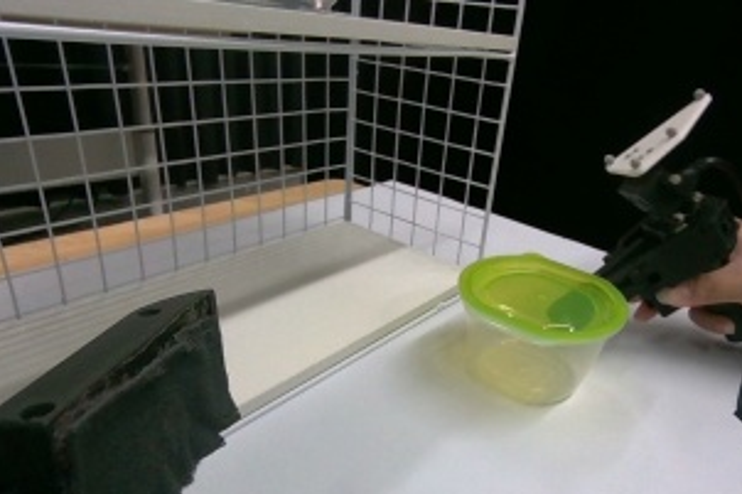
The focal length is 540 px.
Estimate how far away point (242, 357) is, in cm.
31.5
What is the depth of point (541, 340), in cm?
29.1
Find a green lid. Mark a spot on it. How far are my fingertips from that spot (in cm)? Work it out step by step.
Where the fingertips would meet: at (478, 330), depth ≈ 11.4 cm
Green lid: at (549, 301), depth ≈ 37.0 cm
Forward = object depth - fingertip depth = 37.0 - 11.4 = 25.6 cm
Right of the fingertips ≈ 7.1 cm
Down from the fingertips ≈ -0.4 cm
Total distance = √(forward² + right² + down²) = √(25.6² + 7.1² + (-0.4)²) = 26.6 cm
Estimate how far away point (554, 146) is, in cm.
91.0
